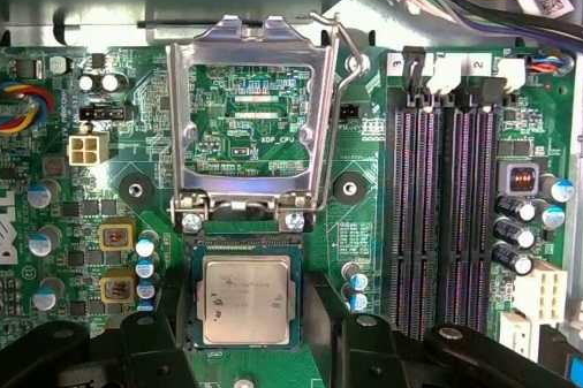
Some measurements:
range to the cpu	15.7 cm
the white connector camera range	14.8 cm
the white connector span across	1.3 cm
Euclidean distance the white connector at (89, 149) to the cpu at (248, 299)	7.4 cm
